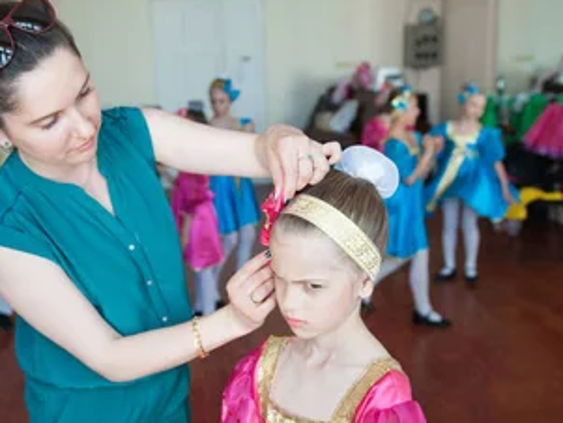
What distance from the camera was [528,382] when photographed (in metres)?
3.64

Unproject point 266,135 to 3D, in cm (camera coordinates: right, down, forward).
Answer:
(-3, -13, 130)

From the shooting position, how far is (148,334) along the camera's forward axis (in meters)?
1.21

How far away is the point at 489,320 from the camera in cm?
456

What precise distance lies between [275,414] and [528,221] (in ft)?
20.9

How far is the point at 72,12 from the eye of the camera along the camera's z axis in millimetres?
9615

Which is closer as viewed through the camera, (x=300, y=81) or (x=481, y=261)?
(x=481, y=261)

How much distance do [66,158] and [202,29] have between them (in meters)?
8.96

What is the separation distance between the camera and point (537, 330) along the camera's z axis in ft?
14.3

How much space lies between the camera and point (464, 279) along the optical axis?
216 inches

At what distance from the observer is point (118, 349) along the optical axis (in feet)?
3.92

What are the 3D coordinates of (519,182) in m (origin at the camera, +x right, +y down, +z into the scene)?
(2.02, -0.24, 6.64)

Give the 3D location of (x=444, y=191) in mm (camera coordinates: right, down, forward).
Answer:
(1093, -126, 5224)

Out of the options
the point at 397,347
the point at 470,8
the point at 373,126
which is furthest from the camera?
the point at 470,8

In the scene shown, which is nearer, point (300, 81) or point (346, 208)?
point (346, 208)

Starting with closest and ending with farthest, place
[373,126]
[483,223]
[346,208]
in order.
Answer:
[346,208] < [373,126] < [483,223]

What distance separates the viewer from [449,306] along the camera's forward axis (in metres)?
4.87

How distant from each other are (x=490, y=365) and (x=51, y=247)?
121 inches

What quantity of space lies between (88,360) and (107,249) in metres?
0.20

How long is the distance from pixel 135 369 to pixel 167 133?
458 millimetres

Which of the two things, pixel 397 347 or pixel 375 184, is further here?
pixel 397 347

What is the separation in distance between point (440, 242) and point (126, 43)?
5130mm

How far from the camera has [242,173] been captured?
135 cm
